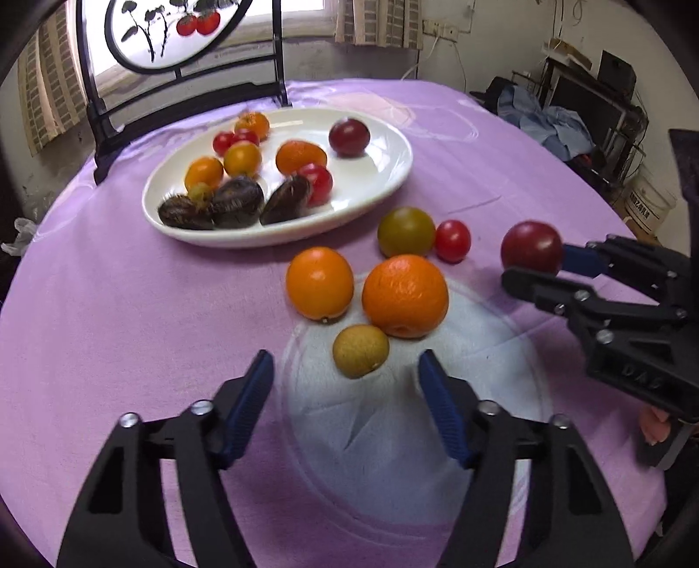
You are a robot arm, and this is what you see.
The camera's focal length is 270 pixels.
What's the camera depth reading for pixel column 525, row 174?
Approximately 274 mm

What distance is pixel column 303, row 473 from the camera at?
Approximately 103 mm

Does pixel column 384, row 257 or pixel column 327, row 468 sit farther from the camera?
Pixel column 384, row 257

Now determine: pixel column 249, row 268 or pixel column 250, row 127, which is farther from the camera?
Pixel column 250, row 127

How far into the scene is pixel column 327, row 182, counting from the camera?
Approximately 191 mm

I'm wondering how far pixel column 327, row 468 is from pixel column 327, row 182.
Approximately 185 mm

